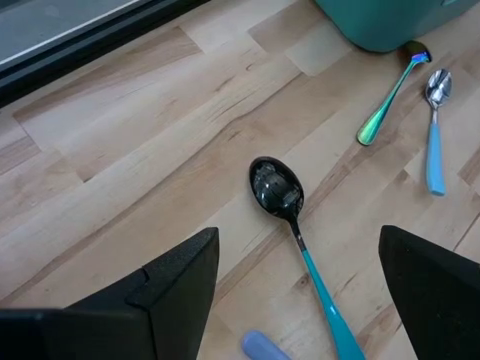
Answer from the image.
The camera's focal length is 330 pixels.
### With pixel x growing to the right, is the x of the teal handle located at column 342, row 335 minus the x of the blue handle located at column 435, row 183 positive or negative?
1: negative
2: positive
1

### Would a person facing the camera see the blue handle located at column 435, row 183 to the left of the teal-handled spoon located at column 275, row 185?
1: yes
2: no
1

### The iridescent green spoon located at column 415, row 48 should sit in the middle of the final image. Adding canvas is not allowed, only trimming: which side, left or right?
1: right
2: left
2

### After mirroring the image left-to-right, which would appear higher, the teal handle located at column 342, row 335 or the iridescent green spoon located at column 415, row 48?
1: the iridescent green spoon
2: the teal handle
1

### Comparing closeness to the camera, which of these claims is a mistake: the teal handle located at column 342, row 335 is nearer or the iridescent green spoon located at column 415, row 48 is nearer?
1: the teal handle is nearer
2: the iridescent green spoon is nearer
2

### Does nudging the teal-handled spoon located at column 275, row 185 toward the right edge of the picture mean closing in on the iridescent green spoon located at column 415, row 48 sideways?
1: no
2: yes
2

